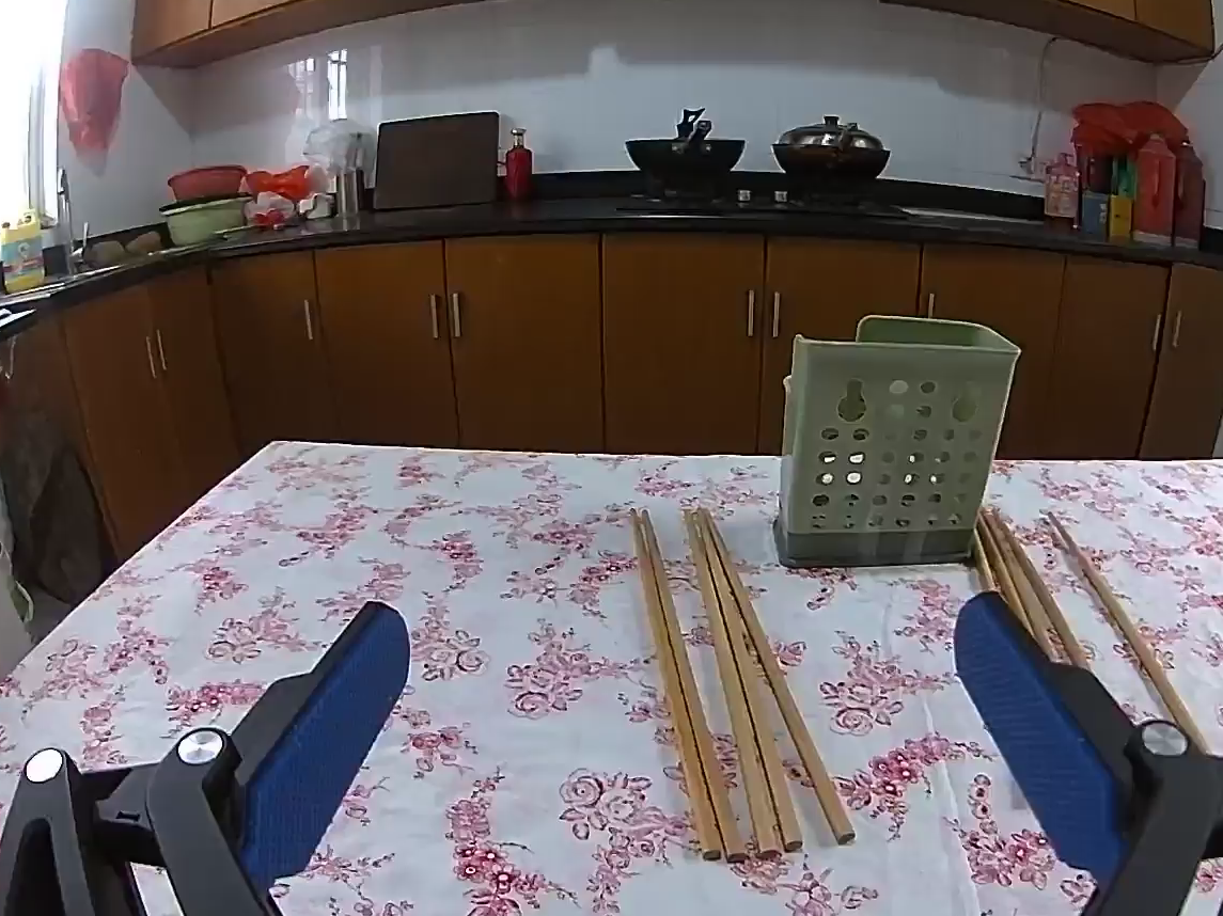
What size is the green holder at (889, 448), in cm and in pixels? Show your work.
Real span: about 15.5 cm
Opposite edges: (886, 565), (906, 317)
Span in pixels = sqrt((906 - 886)^2 + (565 - 317)^2) = 249 px
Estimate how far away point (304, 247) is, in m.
1.438
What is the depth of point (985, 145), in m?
1.860
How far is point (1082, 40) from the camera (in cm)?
168.2
